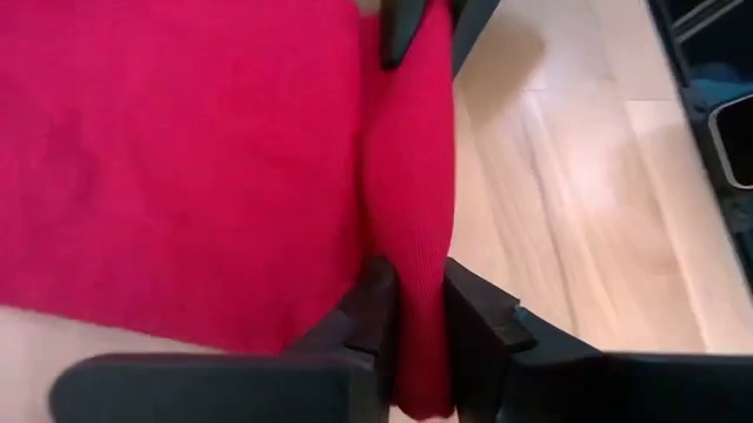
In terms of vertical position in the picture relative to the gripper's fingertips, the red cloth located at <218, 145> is further up.
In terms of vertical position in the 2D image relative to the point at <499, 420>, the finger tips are further up.
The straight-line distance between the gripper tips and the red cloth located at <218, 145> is 77 mm.
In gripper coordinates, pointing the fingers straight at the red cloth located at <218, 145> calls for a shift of 63 mm to the left and 35 mm up.
